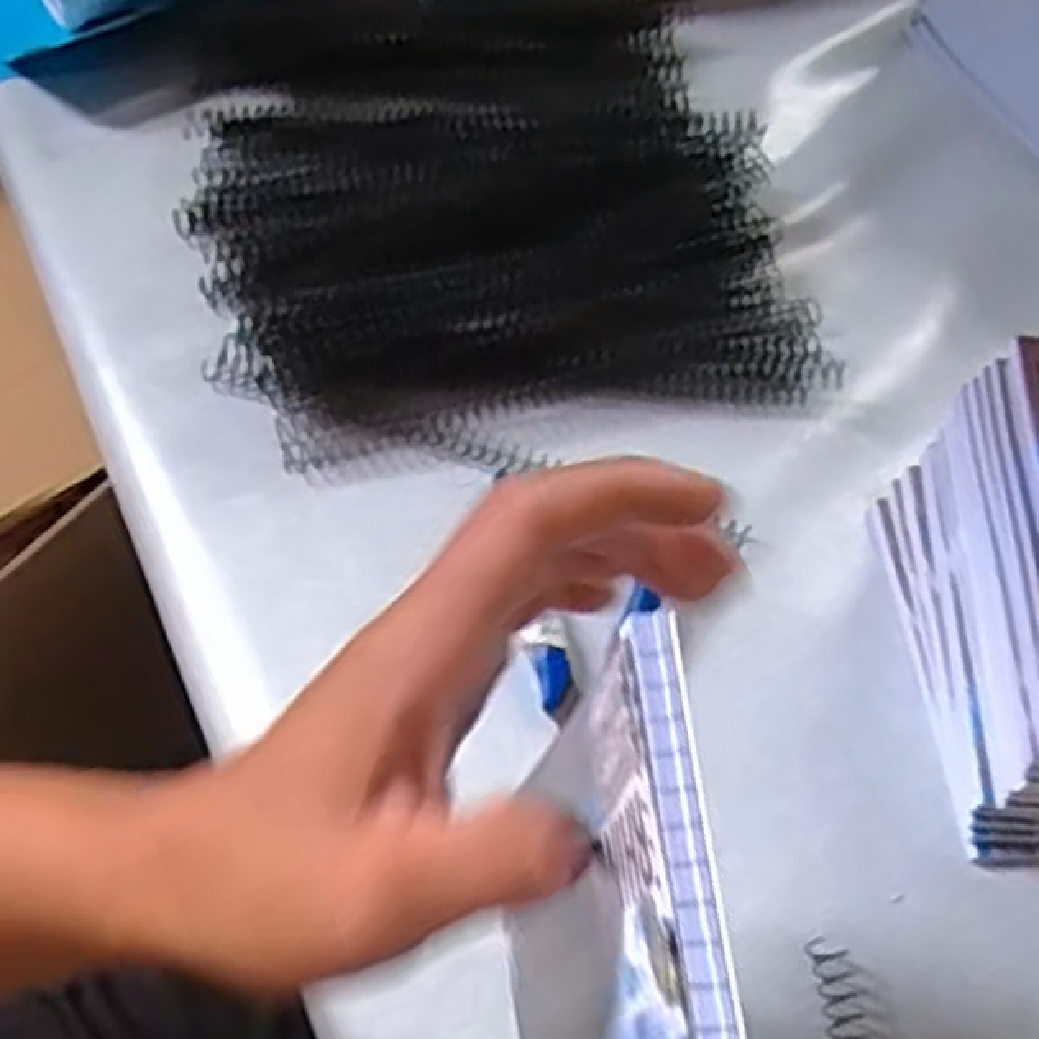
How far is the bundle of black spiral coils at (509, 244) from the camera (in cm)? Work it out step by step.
Edges: (180, 232), (775, 232)
Physical span ≈ 27.1 cm
Span in pixels = 775 − 180 = 595 px
Focal length ≈ 1190 px
Distance = focal length × physical span ÷ span in pixels = 1190 × 27.1 ÷ 595 = 54.2 cm
